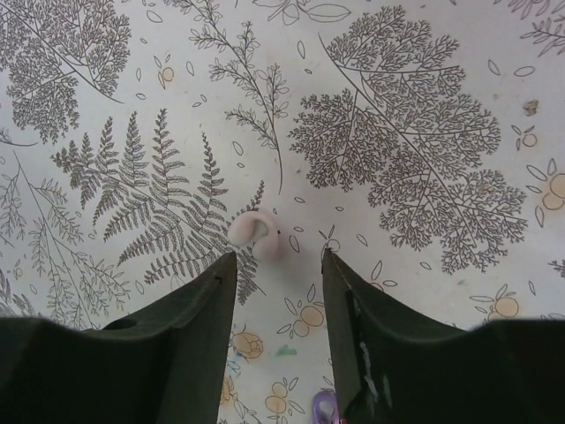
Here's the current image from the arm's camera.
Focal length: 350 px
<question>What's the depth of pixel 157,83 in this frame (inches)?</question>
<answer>Around 7.7 in.</answer>
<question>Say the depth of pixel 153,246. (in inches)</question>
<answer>Around 8.3 in.</answer>
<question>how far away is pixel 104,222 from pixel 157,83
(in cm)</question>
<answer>Around 9.2 cm.</answer>
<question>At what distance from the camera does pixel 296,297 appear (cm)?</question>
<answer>Around 19.0 cm.</answer>
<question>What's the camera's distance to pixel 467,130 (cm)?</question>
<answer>Around 15.7 cm.</answer>
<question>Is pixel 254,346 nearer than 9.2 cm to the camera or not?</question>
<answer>No.</answer>
